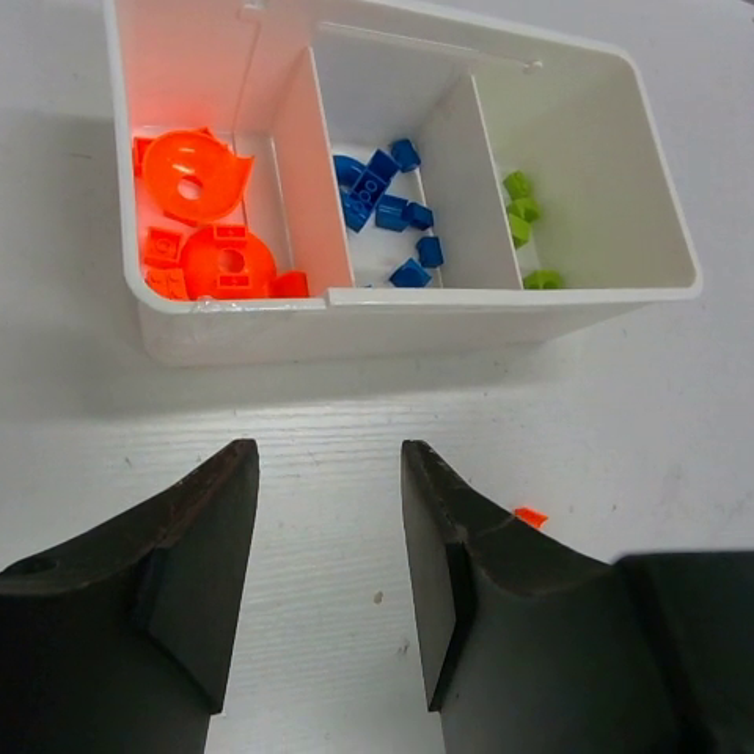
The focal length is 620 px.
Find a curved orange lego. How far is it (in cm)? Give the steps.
Pixel: (186, 164)
Endpoints: (147, 147), (238, 204)
Size in pixels = sqrt((238 - 147)^2 + (204 - 147)^2) = 107 px
Physical size: about 4.7 cm
Distance = focal length * physical size / size in pixels = 620 * 4.7 / 107 = 27.2 cm
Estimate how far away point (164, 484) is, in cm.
26.7
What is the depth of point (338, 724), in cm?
27.0
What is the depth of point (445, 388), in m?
0.337
